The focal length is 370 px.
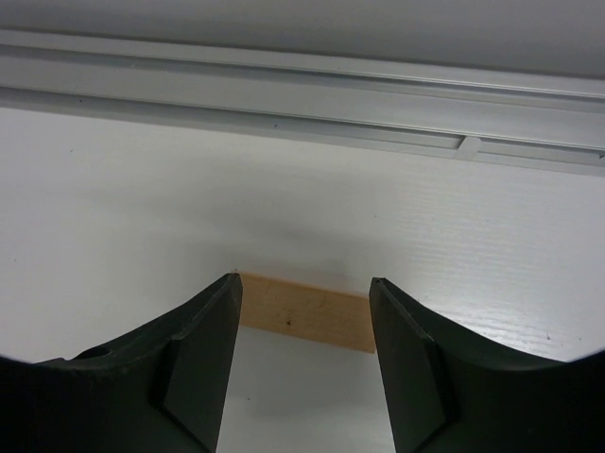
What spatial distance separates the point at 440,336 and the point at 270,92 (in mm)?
168

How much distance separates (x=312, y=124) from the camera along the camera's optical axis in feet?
0.665

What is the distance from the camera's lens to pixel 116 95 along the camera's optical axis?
0.219 meters

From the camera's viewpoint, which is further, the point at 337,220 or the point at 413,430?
the point at 337,220

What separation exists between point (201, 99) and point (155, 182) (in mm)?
54

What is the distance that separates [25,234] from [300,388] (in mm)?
178

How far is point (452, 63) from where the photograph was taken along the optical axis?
0.208m

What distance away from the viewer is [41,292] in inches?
8.09

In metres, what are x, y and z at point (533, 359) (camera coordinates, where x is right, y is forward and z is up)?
(0.041, 0.068, -0.024)

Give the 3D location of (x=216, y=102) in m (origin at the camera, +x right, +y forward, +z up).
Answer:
(-0.053, 0.211, 0.073)

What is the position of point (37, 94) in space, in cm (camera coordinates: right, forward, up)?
(-16.7, 22.6, 8.4)

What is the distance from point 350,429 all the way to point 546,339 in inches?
4.07

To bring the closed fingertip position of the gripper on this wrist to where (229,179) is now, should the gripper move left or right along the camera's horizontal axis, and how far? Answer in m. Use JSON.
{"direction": "left", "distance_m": 0.041}

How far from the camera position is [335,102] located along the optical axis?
0.666ft

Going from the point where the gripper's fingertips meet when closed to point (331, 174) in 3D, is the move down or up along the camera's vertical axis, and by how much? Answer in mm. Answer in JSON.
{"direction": "up", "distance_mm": 52}

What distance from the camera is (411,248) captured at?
18.7 cm

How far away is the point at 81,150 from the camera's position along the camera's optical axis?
0.705 ft

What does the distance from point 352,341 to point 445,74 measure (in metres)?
0.148

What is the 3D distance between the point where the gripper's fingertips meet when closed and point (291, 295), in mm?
34

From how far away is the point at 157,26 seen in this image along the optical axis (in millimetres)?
227

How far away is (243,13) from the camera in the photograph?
0.703 ft

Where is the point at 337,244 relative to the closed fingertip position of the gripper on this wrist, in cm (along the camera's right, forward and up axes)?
(1.7, 4.3, 1.4)

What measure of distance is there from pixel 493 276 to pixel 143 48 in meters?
0.237

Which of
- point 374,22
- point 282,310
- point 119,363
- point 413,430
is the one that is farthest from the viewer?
point 374,22

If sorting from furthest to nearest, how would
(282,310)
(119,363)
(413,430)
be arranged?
(282,310), (413,430), (119,363)

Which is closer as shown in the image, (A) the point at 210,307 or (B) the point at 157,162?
(A) the point at 210,307

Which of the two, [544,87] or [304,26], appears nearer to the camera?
[544,87]
